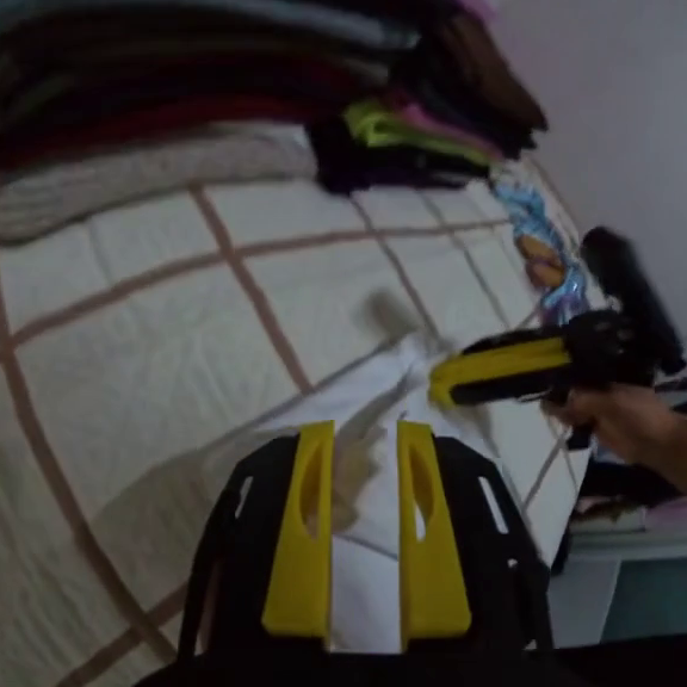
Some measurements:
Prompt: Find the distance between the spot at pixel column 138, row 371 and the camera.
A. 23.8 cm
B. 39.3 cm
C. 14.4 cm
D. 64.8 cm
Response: A. 23.8 cm

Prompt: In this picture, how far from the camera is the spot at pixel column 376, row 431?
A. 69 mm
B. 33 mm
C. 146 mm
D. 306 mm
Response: D. 306 mm

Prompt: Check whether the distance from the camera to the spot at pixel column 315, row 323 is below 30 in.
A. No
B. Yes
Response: B. Yes

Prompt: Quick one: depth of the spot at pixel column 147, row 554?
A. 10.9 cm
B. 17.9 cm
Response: B. 17.9 cm

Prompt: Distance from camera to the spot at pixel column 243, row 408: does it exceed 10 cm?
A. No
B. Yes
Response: B. Yes

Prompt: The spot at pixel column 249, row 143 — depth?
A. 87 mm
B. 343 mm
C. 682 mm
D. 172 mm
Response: B. 343 mm

